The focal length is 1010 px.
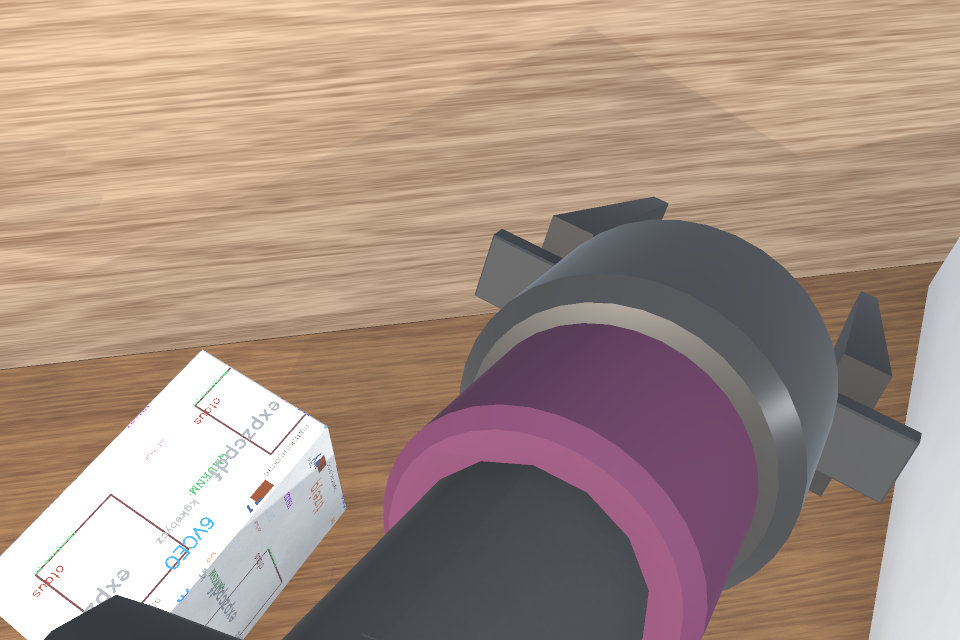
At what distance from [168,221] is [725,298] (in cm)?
53.9

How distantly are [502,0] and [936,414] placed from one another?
1.025 feet

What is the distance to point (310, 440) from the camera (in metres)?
0.39

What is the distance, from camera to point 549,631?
5.26 inches

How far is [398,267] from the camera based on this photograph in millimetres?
741

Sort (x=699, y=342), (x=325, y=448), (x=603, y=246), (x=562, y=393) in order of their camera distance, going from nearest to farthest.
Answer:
(x=562, y=393)
(x=699, y=342)
(x=603, y=246)
(x=325, y=448)

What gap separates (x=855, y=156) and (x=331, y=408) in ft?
1.44

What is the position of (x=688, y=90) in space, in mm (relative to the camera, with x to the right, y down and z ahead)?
(132, -145, 637)

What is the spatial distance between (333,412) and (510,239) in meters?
0.25

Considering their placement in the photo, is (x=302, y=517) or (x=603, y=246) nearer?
(x=603, y=246)

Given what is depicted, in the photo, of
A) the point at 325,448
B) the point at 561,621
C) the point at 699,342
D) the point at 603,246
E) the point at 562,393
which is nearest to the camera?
the point at 561,621

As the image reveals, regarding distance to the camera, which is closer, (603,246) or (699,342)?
(699,342)

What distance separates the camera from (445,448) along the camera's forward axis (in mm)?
166

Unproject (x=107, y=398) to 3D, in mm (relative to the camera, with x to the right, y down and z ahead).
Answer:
(-180, 38, 485)

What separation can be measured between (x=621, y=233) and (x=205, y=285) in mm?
552

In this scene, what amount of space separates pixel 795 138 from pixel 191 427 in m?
0.47

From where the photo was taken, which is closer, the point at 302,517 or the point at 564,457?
the point at 564,457

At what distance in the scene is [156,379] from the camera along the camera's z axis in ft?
1.61

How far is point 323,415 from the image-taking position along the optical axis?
1.579 feet

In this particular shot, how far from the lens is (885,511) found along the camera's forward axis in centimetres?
45.7

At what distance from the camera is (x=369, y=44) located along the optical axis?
22.46 inches

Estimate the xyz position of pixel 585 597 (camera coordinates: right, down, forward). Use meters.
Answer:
(0.015, 0.039, 0.142)

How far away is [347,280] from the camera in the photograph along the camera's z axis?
29.30 inches
